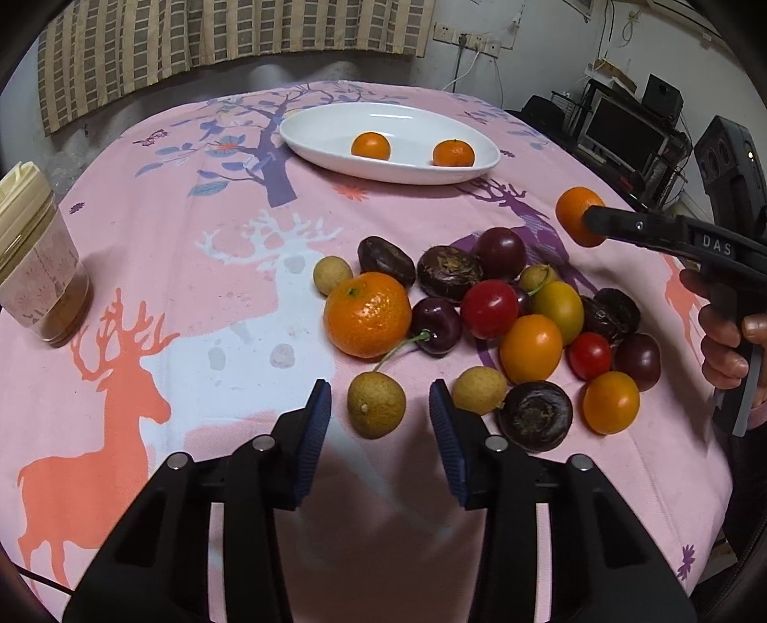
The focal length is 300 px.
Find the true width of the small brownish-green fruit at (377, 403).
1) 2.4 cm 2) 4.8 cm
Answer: 1
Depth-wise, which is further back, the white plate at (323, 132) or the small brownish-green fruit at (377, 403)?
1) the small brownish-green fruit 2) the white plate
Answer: 2
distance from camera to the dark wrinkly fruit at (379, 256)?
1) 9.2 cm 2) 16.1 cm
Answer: 2
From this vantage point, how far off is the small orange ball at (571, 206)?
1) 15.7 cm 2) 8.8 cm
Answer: 1
